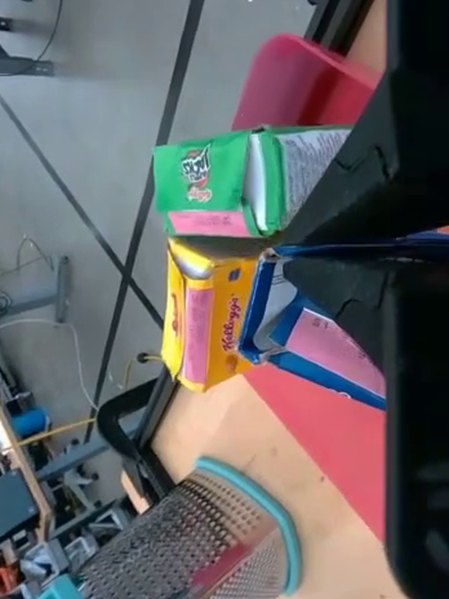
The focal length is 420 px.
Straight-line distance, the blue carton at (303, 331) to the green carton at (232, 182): 7.0 centimeters.
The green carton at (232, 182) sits 15.8 centimeters from the camera.
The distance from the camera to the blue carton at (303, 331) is 11.8 centimeters.
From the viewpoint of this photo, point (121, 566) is 36.8 centimeters away.
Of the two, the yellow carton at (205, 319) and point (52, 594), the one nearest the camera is the yellow carton at (205, 319).
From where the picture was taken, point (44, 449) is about 421.4 centimeters away.
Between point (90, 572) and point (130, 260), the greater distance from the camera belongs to point (130, 260).
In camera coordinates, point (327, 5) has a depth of 23.1 centimeters.
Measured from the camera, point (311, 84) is 24.2 centimeters away.
